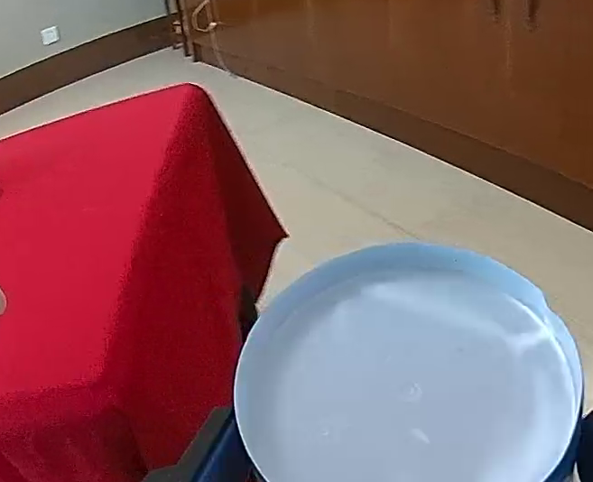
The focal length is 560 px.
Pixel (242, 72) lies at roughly 2182 millimeters from the camera.
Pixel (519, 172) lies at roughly 1144 millimeters from the camera.
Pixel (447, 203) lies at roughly 1206 millimeters from the camera.
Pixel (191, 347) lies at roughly 428 millimeters from the camera.
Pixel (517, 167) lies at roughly 1137 millimeters from the camera.
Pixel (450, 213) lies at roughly 1166 millimeters from the camera.
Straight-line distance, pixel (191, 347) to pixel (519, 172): 945 millimeters.
